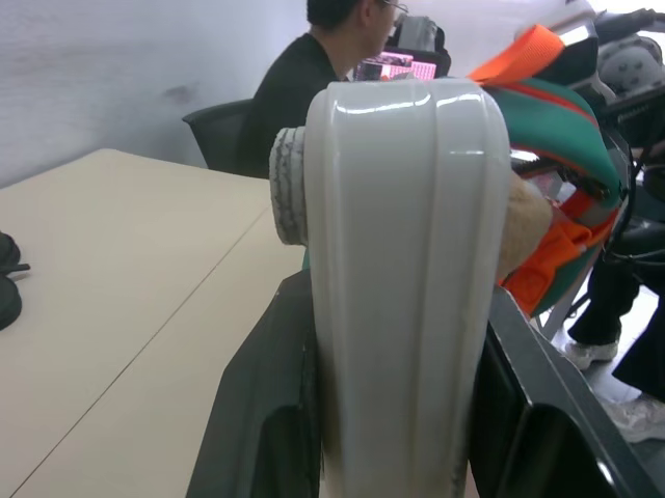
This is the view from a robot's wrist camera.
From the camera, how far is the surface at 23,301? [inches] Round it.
I'd say 16 inches.
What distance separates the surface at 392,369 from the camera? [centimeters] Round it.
I'd estimate 6 centimeters.
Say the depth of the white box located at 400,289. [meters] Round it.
Looks like 0.06 meters.
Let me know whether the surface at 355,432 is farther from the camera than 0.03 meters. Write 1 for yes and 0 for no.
1
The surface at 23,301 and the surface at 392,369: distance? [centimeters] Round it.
48 centimeters or so.
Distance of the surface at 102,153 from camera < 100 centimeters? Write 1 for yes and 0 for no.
1
